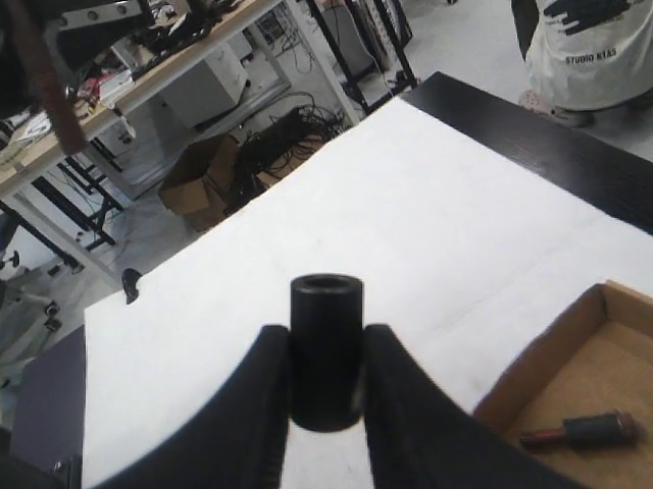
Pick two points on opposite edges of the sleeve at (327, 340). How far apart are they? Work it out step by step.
True size ~ 3.5 cm
Edge pixels: (327, 274), (327, 432)
Apparent size = 432 - 274 = 158 px
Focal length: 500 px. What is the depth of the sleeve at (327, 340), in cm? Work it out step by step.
Distance = focal length * true size / apparent size = 500 * 3.5 / 158 = 11.1 cm
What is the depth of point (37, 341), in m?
2.30
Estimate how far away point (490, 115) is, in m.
0.65
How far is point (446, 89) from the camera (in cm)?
74.9
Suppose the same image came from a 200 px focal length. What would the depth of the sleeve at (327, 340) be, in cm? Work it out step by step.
Distance = focal length * true size / apparent size = 200 * 3.5 / 158 = 4.4 cm
